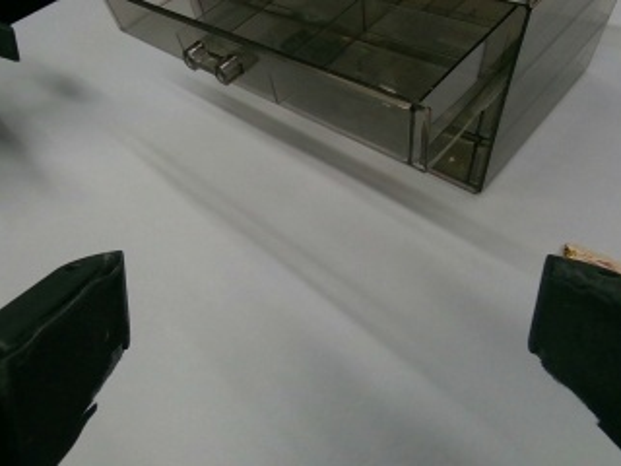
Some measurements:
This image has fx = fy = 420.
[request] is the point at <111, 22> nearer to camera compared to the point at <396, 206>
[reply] No
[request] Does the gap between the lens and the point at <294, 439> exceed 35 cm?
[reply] No
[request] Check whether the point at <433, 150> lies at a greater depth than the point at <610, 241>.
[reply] No
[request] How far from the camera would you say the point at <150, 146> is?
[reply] 30.4 cm
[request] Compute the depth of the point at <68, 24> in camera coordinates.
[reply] 44.7 cm
